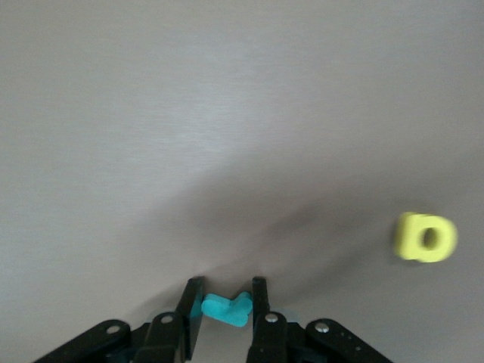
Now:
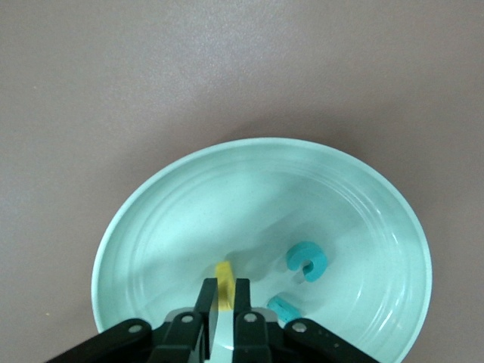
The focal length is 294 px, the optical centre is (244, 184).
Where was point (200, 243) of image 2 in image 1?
out of view
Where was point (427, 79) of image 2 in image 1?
[72, 338]
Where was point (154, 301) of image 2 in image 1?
out of view
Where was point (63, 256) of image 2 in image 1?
out of view
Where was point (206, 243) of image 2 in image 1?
out of view
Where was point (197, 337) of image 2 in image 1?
on the gripper
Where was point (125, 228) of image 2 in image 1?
out of view
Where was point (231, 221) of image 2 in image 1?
out of view
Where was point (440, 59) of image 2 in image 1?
[82, 319]
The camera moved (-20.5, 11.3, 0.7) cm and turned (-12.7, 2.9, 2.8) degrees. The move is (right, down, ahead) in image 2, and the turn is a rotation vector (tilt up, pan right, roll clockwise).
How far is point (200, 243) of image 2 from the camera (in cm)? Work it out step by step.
In image 1: out of view, so can't triangulate
Depth ≈ 18.1 cm
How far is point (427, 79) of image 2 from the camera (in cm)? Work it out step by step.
In image 1: (72, 338)
Lens distortion: small
With the camera's turn undone = (72, 338) rotated by (12.7, -2.9, -2.8) degrees = (74, 273)
Disparity in x = 74 - 427 = -353 px
Pixels from centre = 74 - 244 = -170 px
Depth = (focal length × move right - pixels from centre × move ahead) / disparity = (294 × (-20.5) - (-170) × 0.7) / (-353) = (-6027 - (-119)) / (-353) = -5908 / (-353) = 16.7 cm
